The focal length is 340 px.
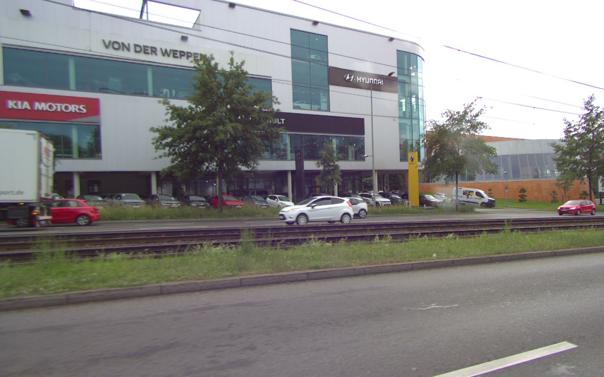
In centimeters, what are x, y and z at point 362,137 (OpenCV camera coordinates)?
(759, -620, 4201)

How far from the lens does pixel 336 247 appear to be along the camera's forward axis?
24.8ft

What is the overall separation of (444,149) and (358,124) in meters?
11.7

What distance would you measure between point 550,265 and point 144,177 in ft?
149

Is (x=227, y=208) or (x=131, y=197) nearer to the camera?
(x=227, y=208)

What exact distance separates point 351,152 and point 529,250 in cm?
4427

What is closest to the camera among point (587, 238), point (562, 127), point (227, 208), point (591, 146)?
point (587, 238)

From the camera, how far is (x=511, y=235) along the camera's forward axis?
982cm

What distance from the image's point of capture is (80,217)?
18.1m

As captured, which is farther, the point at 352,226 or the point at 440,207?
the point at 440,207

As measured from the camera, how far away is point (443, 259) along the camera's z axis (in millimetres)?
6762

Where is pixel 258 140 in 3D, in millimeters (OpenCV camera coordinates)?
(-3077, -3303, 24100)

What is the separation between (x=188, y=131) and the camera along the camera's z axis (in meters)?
22.1

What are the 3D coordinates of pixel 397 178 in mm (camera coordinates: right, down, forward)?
(20411, -2146, 70913)

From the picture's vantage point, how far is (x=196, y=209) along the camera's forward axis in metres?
23.7

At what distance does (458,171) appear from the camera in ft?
120

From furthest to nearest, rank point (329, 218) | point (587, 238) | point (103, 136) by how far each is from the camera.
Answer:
point (103, 136), point (329, 218), point (587, 238)

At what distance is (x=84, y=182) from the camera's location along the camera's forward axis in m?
40.9

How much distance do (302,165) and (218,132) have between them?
1797cm

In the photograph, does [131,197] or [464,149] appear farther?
[464,149]

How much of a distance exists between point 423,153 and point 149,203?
85.7 feet

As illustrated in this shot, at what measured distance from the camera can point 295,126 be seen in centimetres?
3789

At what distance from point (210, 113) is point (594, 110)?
161 feet
